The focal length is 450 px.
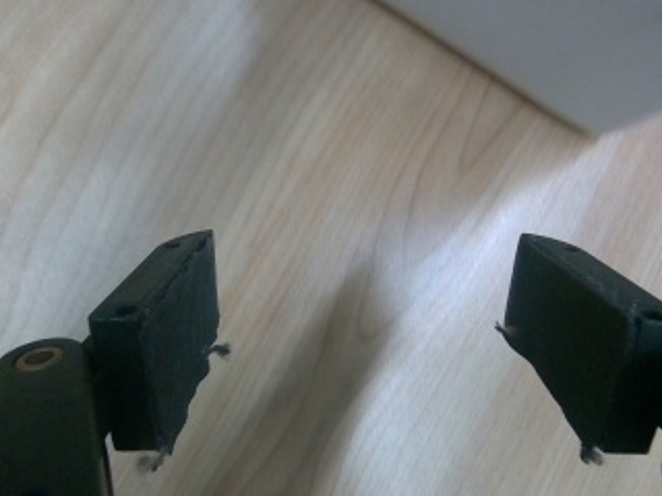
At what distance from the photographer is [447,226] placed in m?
0.152

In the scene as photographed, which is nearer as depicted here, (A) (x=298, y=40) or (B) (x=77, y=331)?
(B) (x=77, y=331)

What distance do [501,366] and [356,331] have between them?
0.163 feet

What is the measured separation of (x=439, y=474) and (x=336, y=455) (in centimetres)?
3.3

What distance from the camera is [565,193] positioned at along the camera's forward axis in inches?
6.30

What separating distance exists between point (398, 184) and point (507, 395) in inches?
3.07

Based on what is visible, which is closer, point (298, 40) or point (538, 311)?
point (538, 311)

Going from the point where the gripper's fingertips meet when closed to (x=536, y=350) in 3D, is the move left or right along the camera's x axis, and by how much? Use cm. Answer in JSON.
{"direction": "right", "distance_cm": 3.5}

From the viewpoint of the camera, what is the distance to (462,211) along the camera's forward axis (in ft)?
0.502

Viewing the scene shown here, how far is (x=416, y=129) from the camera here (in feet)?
0.507

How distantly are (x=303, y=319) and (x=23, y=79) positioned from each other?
0.378 ft

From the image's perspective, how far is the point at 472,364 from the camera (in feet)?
0.480

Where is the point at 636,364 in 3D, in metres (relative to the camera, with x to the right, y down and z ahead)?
(0.047, 0.018, 0.070)

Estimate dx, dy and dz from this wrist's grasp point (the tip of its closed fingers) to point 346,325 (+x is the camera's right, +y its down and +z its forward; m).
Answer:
(-0.003, 0.017, 0.028)

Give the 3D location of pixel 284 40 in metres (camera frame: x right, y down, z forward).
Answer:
(-0.016, -0.071, 0.152)

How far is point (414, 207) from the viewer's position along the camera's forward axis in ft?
0.494

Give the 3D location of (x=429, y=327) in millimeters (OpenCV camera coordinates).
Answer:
(32, 26, 146)

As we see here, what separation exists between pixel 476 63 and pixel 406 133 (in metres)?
0.036

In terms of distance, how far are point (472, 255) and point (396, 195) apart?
0.107 feet

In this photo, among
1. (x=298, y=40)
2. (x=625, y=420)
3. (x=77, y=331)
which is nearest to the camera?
(x=625, y=420)

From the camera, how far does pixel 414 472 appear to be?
0.139 m

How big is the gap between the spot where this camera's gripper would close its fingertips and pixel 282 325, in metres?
0.038

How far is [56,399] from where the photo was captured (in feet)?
0.186

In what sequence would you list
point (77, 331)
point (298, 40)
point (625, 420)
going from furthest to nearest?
point (298, 40)
point (77, 331)
point (625, 420)

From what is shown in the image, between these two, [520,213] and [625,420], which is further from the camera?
[520,213]

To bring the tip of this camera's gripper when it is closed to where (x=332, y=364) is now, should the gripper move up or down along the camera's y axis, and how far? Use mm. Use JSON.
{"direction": "down", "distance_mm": 29}

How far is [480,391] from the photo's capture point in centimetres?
14.6
